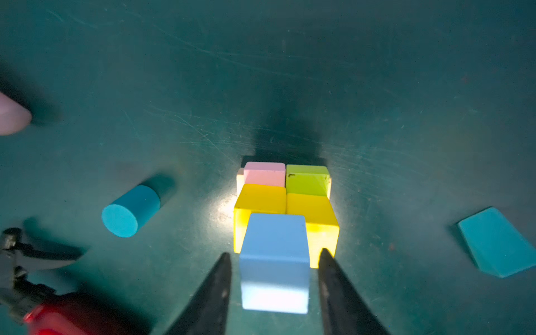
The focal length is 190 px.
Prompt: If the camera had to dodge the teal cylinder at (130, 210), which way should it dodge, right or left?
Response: right

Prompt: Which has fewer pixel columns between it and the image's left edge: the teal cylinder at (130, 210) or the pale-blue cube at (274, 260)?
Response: the teal cylinder

